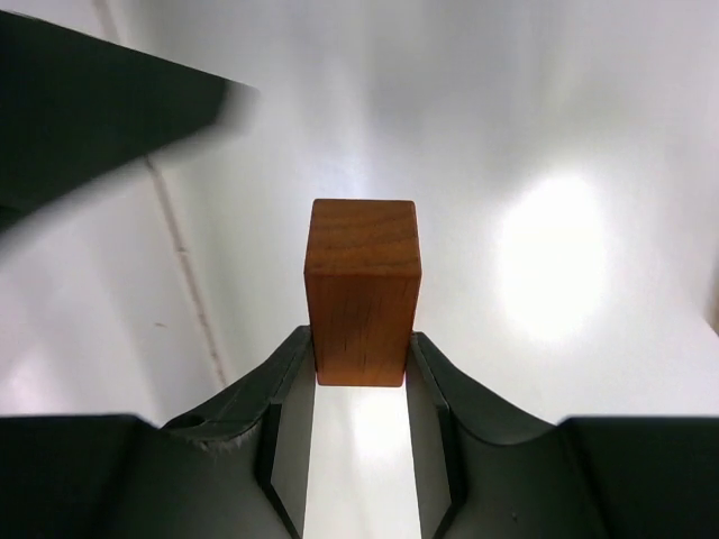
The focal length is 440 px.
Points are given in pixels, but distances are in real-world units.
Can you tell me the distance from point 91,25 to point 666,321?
1.268 ft

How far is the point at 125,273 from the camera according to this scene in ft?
1.148

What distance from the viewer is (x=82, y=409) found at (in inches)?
17.77

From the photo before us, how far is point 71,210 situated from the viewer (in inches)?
13.30

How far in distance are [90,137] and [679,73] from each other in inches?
9.34

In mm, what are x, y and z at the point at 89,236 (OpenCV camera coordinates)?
(-219, -30, 344)

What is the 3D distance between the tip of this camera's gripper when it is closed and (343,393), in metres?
0.206

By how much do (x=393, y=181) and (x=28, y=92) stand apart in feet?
0.587

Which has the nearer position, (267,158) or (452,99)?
(452,99)

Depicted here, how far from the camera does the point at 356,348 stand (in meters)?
0.132

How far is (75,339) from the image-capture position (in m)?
0.405

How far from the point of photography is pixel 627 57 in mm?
202

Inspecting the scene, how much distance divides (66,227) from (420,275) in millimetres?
348

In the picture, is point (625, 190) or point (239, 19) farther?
point (239, 19)

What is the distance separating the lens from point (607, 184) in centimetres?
22.7

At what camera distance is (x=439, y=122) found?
23.9 centimetres

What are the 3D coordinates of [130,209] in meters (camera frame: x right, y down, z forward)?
(-0.174, -0.048, 0.322)

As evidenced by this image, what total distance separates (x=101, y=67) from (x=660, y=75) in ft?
0.740

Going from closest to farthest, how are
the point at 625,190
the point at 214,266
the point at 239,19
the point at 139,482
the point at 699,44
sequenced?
1. the point at 139,482
2. the point at 699,44
3. the point at 625,190
4. the point at 239,19
5. the point at 214,266

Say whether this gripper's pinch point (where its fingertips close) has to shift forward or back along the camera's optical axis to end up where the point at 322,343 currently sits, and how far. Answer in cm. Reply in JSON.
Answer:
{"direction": "back", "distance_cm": 1.8}

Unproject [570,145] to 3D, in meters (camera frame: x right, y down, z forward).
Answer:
(0.103, -0.066, 0.224)

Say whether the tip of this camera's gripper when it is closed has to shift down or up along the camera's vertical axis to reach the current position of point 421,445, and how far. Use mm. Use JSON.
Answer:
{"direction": "down", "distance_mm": 19}

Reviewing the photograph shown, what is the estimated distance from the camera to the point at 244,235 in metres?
0.307

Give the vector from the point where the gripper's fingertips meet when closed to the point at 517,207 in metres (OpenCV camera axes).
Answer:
(0.086, -0.059, 0.096)

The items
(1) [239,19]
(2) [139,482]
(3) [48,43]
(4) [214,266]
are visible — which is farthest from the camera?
(4) [214,266]

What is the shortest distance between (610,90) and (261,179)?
20.2 cm
